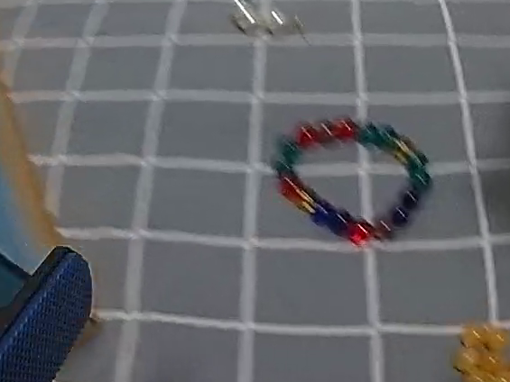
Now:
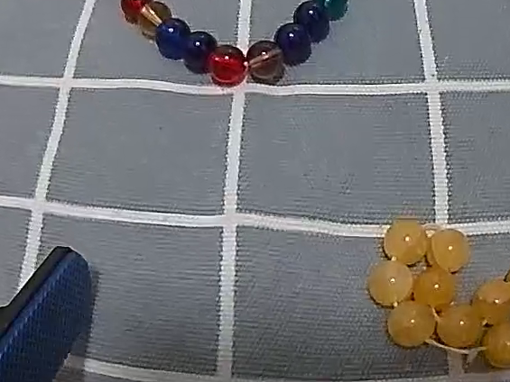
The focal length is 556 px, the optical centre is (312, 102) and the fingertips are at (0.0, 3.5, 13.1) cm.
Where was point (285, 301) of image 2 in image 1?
[409, 374]
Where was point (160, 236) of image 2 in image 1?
[331, 342]
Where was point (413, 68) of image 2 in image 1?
[474, 228]
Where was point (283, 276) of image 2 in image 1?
[406, 360]
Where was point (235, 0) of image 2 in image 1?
[358, 185]
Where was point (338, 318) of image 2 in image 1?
[438, 381]
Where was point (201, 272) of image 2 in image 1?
[359, 364]
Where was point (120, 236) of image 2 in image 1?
[304, 344]
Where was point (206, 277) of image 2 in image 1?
[362, 366]
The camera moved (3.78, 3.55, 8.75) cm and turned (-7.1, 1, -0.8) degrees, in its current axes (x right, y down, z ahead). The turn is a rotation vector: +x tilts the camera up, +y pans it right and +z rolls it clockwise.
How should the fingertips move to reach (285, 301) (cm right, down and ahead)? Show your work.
Same point in image 1: (409, 374)
Lens distortion: too large to triangulate
Estimated depth ≈ 11.5 cm
Right of the camera ≈ -0.6 cm
Down from the camera ≈ 4.3 cm
From the fingertips = (right, down, depth) - fingertips = (-0.6, 4.3, 11.5) - (0.0, 3.5, 13.1) = (-0.6, 0.8, -1.6) cm
Between the fingers? yes
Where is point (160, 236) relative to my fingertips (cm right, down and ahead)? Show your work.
Same point in image 1: (331, 342)
Lens distortion: large, but it has little effect on this depth
With the camera's turn undone = (331, 342) rotated by (7.1, -1, 0.8) degrees = (318, 264)
Shift in x = 318 - 160 = 158 px
Pixels from centre = 318 - 312 = 6 px
Depth = (focal length * move right - pixels from centre * move ahead) / shift = (556 * 3.78 - 6 * 8.75) / 158 = (2101.68 - 52.5) / 158 = 2049.18 / 158 = 13.0 cm
Right of the camera ≈ -3.7 cm
Down from the camera ≈ 3.3 cm
From the fingertips = (right, down, depth) - fingertips = (-3.7, 3.3, 13.0) - (0.0, 3.5, 13.1) = (-3.7, -0.2, -0.1) cm
Between the fingers? maybe
